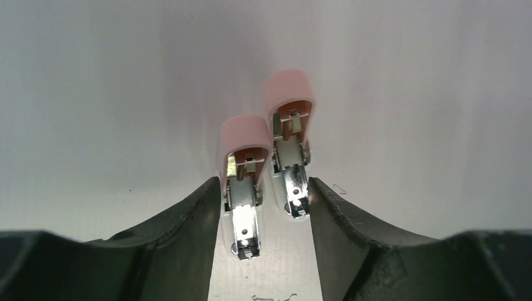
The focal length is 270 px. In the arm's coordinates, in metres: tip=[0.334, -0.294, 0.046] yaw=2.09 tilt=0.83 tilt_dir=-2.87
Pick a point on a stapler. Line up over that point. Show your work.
Stapler: at (243, 207)
Spot straight below the gripper: (259, 180)
Error right in the picture ~ -0.009 m
Error up in the picture ~ -0.018 m
Picture right, in the arm's axes = (cos(yaw), sin(yaw)) = (cos(2.09), sin(2.09)) = (-0.496, 0.868)
Picture up, in the arm's axes = (-sin(yaw), cos(yaw)) = (-0.868, -0.496)
Move = error right * picture right + error up * picture up = -0.009 * (-0.496, 0.868) + (-0.018) * (-0.868, -0.496) = (0.020, 0.001) m
Goal = tip + move = (0.334, -0.294) + (0.020, 0.001) = (0.354, -0.293) m
Distance to move = sqrt(0.020**2 + 0.001**2) = 0.02002 m
Already lined up (within 0.02 m)? 0.02002 >= 0.02, so no
